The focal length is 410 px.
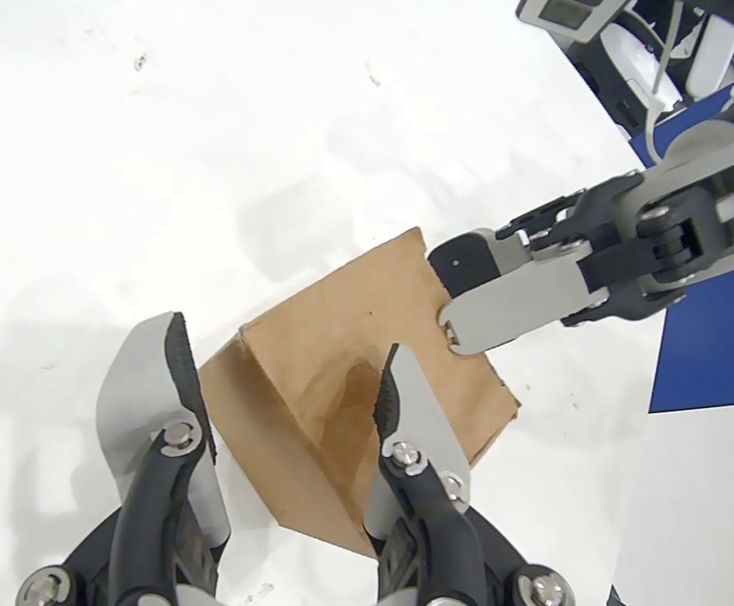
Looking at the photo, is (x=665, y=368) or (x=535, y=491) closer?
(x=535, y=491)

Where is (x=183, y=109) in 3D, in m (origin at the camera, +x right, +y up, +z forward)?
(-0.095, 0.102, 0.213)

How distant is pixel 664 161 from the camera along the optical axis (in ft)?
0.543

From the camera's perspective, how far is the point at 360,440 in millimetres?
119

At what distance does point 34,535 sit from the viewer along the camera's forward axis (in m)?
0.117

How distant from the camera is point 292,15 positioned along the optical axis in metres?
0.285

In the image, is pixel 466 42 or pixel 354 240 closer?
pixel 354 240

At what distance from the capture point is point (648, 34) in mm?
2245

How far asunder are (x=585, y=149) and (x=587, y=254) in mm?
387

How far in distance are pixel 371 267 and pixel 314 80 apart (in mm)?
190

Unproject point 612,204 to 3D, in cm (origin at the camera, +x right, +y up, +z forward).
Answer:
(8.3, 3.3, 15.9)

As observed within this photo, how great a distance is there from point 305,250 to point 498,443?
0.171m

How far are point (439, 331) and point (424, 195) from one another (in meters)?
0.168

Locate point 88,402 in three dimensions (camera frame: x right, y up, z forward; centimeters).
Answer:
(-10.8, -3.8, 14.2)

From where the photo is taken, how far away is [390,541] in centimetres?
8.4

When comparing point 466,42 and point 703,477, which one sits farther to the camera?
point 703,477

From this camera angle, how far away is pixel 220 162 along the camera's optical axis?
216 mm

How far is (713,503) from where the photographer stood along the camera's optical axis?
220.1cm

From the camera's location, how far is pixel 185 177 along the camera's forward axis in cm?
20.1

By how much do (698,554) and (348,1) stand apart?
2.688 m

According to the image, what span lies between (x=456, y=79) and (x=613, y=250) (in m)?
0.283

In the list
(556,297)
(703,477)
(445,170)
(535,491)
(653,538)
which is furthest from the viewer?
(703,477)

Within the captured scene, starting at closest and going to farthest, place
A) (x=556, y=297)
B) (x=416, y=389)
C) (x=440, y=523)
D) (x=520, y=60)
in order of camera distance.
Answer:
(x=440, y=523), (x=416, y=389), (x=556, y=297), (x=520, y=60)
